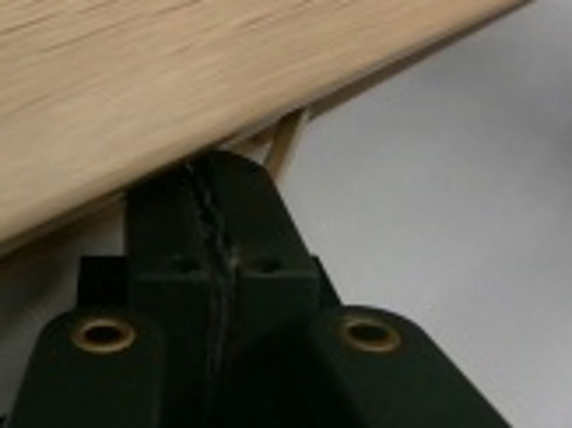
For this image, determine the depth of point <528, 124>. [centimeters] Return JSON.
=> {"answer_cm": 25.6}
depth from camera for point <114, 345>
[centimeters] Return JSON.
=> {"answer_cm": 6.9}
From the camera, how far is point <92, 187>, in centimeters? Return JSON.
=> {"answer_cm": 7.4}
